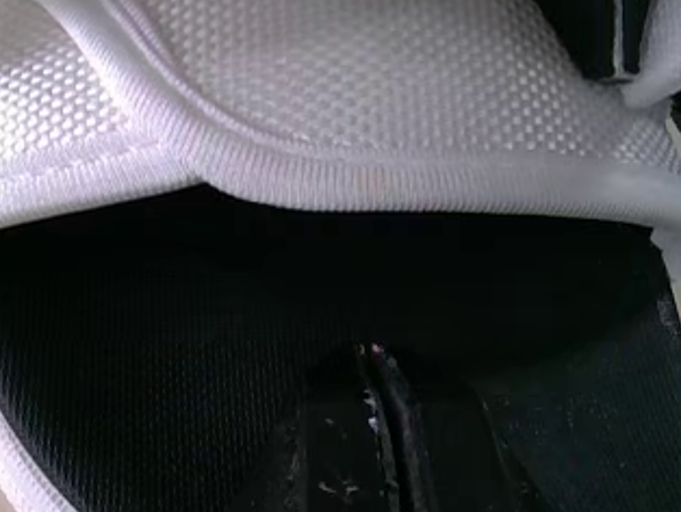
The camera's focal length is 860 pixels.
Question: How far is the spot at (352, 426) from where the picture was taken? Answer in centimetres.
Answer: The spot at (352, 426) sits about 7.4 cm away.

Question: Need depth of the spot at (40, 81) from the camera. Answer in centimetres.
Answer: About 9.2 cm.

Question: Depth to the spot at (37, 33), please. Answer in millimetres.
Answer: The camera is 93 mm from the spot at (37, 33).

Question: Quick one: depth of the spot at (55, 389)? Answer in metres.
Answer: Looks like 0.097 m.

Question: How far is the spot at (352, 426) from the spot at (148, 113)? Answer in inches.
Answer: Close to 1.5 in.

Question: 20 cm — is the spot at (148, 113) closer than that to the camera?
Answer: Yes.

